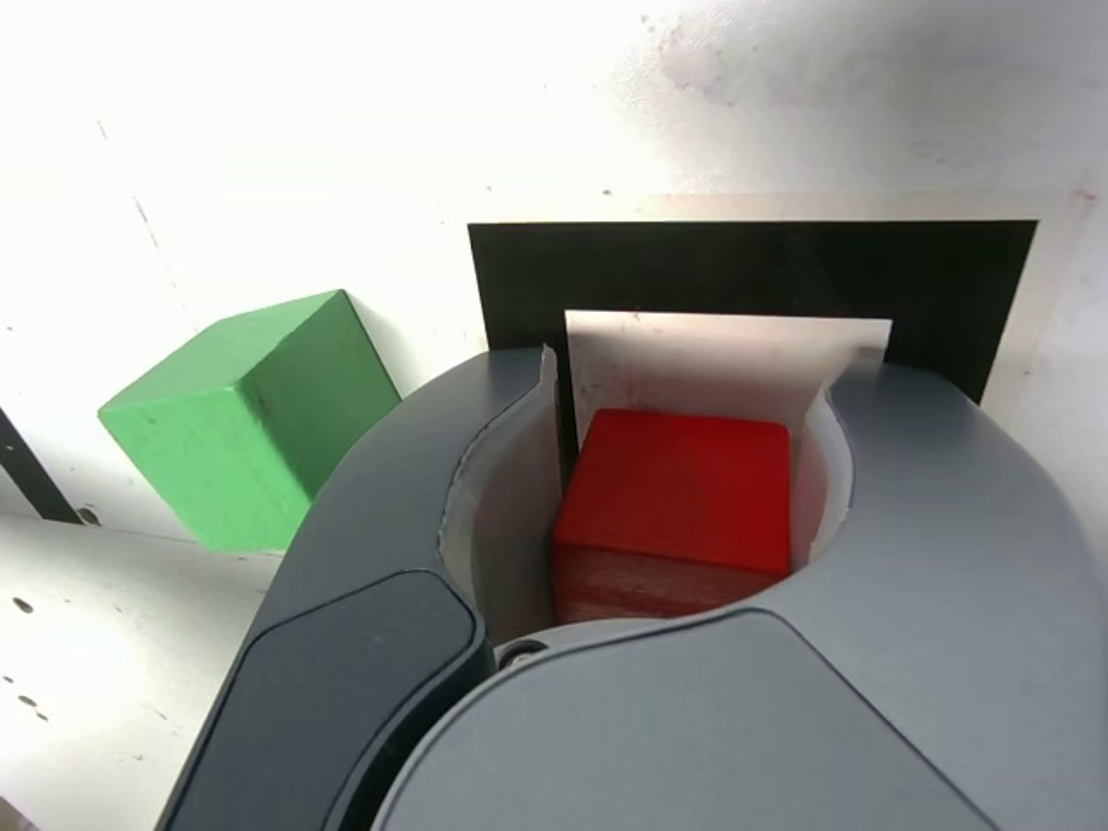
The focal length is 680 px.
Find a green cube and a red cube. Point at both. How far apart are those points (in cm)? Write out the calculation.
Green cube: at (253, 418), depth ~ 12.3 cm
Red cube: at (682, 504), depth ~ 12.3 cm
Difference across the image ~ 8.0 cm
Depth difference = 12.3 - 12.3 = 0.0 cm
Total distance = sqrt(difference across the image**2 + depth difference**2) = sqrt(8.0**2 + 0.0**2) = 8.0 cm
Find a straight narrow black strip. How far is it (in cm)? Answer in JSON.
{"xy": [37, 470], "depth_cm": 22.8}
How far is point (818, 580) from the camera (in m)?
0.066
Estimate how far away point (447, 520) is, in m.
0.082
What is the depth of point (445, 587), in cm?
7.3
